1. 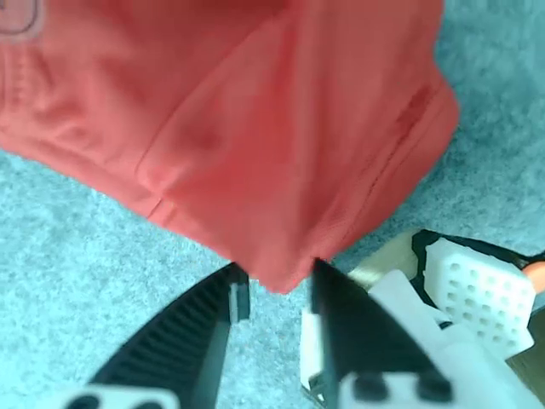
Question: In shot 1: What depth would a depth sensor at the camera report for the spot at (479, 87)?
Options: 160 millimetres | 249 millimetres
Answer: 160 millimetres

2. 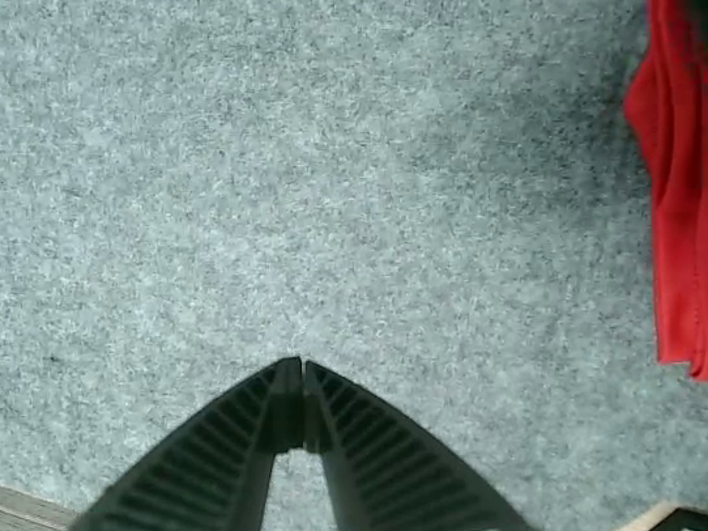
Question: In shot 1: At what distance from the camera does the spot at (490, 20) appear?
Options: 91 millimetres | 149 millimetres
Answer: 149 millimetres

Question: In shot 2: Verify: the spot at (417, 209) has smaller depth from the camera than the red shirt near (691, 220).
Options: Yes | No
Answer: No

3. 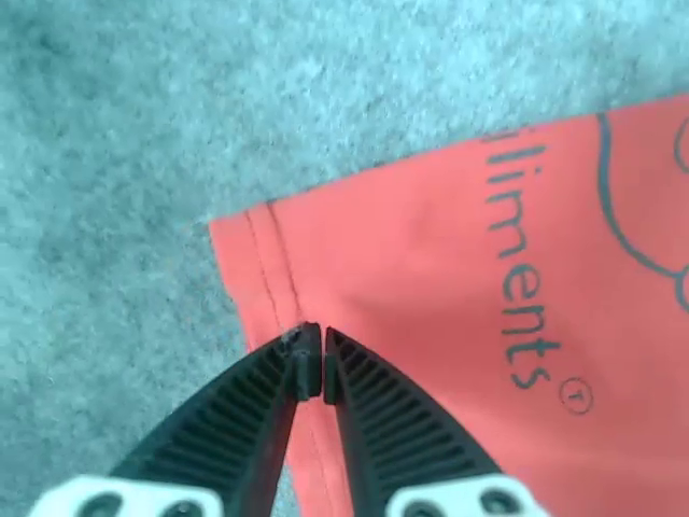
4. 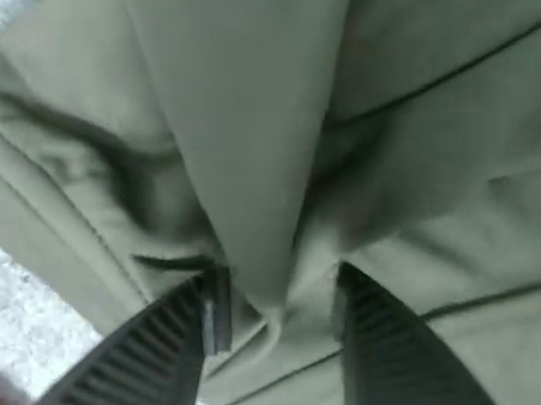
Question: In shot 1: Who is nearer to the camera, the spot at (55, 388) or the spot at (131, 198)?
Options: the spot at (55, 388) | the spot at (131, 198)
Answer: the spot at (131, 198)

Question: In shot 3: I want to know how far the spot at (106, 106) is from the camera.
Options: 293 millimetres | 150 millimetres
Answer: 150 millimetres

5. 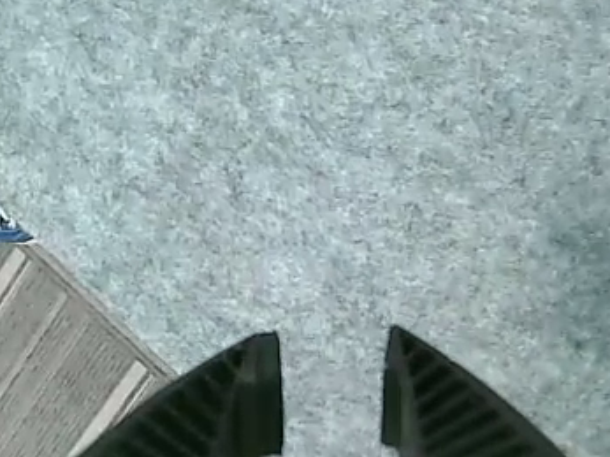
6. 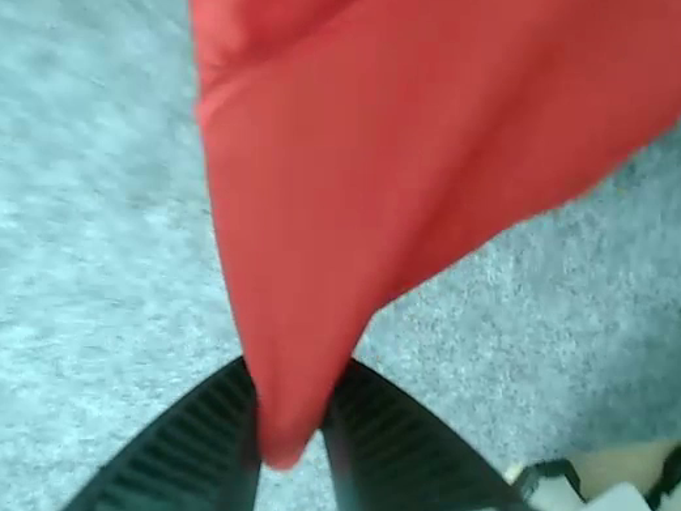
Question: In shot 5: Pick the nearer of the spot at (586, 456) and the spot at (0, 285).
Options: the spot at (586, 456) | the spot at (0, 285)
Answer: the spot at (586, 456)

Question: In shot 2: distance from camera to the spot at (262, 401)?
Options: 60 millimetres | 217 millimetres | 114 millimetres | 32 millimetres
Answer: 114 millimetres

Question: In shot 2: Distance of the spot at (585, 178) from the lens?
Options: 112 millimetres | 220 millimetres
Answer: 220 millimetres

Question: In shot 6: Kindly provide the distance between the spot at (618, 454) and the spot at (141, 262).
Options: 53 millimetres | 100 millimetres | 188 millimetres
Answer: 188 millimetres

